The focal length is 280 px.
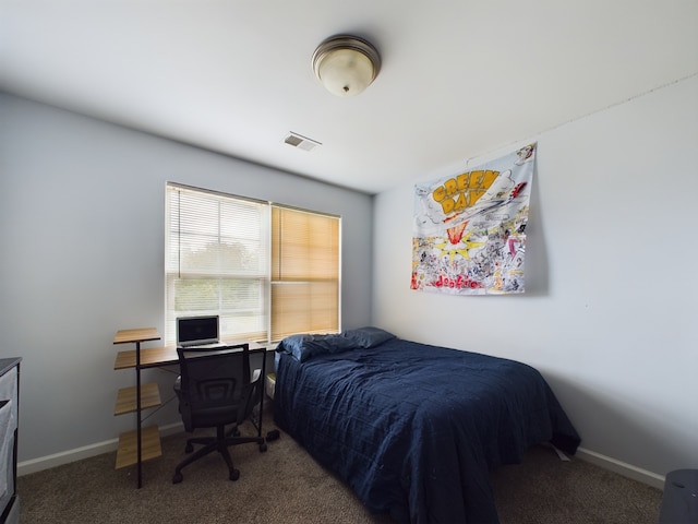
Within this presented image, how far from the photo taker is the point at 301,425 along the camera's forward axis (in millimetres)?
2215

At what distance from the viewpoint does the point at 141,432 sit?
1960 mm

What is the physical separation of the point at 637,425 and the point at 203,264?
11.7 feet

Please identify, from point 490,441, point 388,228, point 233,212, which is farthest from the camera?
point 388,228

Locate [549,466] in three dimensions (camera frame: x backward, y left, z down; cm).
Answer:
(-201, -143, 146)

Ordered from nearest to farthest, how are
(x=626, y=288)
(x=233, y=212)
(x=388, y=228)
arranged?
(x=626, y=288)
(x=233, y=212)
(x=388, y=228)

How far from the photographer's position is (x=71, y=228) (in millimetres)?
2082

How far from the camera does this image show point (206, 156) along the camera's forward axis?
2.69 metres

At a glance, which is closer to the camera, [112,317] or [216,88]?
[216,88]

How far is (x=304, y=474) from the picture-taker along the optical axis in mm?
1925

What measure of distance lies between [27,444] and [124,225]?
5.30ft

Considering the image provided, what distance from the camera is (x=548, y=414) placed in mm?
2055

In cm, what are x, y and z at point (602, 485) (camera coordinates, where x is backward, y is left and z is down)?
(-182, -165, 145)

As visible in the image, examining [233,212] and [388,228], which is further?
[388,228]

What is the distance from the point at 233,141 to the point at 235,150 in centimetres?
17

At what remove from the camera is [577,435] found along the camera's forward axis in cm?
210

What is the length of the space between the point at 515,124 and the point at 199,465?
3.53 meters

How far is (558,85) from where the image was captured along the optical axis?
1.82m

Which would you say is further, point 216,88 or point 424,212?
point 424,212

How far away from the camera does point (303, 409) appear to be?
2207 millimetres

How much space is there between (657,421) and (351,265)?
2942mm

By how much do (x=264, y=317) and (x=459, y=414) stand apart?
7.12 ft

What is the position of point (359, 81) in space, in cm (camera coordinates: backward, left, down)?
(-163, -6, -105)
